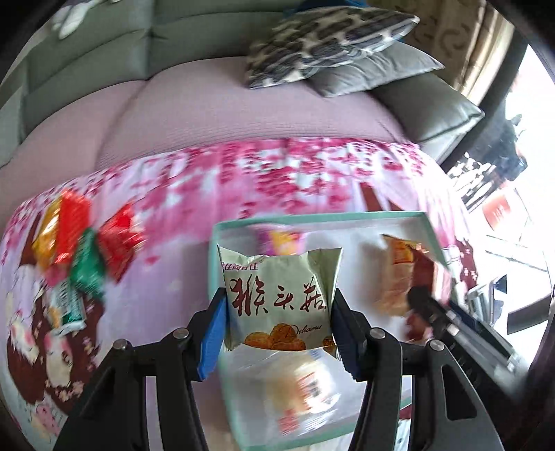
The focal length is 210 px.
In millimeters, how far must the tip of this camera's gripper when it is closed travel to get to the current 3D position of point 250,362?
102

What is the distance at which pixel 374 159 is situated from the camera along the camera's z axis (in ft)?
1.12

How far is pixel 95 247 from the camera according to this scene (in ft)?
0.61

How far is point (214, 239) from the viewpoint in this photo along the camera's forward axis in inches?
8.09

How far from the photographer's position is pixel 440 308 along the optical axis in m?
0.11

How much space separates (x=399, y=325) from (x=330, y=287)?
0.18 metres

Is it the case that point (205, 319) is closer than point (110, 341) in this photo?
Yes

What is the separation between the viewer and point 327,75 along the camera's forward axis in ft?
1.26

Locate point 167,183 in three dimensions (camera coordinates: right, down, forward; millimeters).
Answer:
(-154, -78, 266)

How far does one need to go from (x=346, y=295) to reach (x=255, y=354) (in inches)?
4.55

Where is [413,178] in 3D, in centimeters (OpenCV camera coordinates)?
(26.0, -11.4, 33.2)

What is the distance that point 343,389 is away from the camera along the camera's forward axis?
174 mm

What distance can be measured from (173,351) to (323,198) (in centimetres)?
26.0

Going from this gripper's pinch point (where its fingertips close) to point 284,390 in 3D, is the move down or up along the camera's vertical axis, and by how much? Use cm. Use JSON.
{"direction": "down", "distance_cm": 8.0}

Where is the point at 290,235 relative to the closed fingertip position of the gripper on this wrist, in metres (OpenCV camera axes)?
(0.014, -0.038, 0.080)

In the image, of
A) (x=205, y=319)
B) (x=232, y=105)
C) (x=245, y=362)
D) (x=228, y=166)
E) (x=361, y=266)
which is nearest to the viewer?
(x=205, y=319)

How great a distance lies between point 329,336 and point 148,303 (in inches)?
7.51

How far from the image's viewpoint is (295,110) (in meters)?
0.37

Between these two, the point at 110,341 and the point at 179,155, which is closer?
the point at 110,341

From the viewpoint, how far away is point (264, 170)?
0.969 ft

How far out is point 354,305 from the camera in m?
0.22

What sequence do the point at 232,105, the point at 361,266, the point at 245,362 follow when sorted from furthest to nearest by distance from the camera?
the point at 232,105
the point at 361,266
the point at 245,362

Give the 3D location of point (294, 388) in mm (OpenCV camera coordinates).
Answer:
(14, 114, 133)

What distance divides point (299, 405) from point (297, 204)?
0.23 m

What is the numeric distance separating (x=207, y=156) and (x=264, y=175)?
3.73 inches

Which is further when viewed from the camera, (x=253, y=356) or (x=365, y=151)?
(x=365, y=151)

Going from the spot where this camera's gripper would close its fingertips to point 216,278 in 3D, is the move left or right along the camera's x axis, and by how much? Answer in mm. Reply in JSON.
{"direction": "left", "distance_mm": 57}
